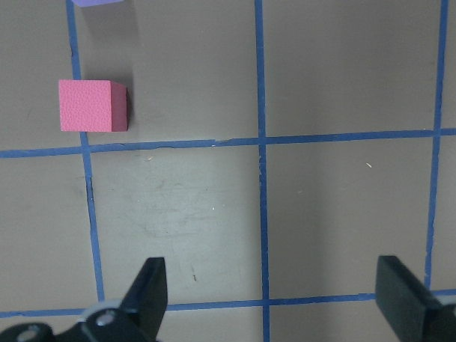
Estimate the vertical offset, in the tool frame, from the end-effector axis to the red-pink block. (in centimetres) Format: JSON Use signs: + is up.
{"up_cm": 7.2}
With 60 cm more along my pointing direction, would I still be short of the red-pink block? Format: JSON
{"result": false}
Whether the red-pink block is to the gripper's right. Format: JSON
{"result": false}
